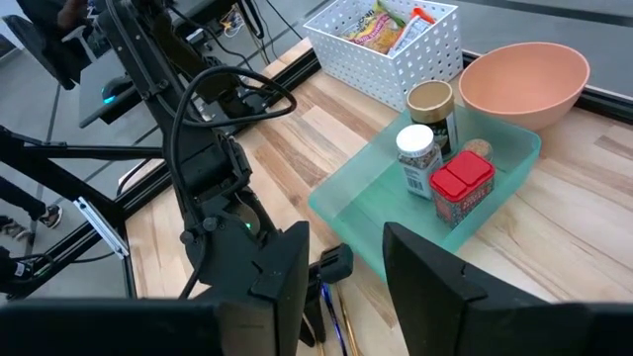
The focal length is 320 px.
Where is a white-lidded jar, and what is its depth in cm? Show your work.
Position in the image: (418, 147)
Edges: (401, 164), (441, 158)
Size in pixels = √((441 − 401)² + (164 − 158)²) = 40 px
True size ≈ 5.2 cm
Distance from the camera = focal length × true size / size in pixels = 320 × 5.2 / 40 = 41.6 cm
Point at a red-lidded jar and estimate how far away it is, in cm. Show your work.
Position in the image: (462, 182)
Edges: (442, 166), (477, 203)
Size in pixels = √((477 − 442)² + (203 − 166)²) = 51 px
True size ≈ 5.8 cm
Distance from the camera = focal length × true size / size in pixels = 320 × 5.8 / 51 = 36.4 cm
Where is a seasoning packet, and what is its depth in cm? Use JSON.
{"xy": [374, 33], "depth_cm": 61.9}
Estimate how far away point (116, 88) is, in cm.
106.4
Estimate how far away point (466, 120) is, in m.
0.463
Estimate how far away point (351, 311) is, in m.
0.414
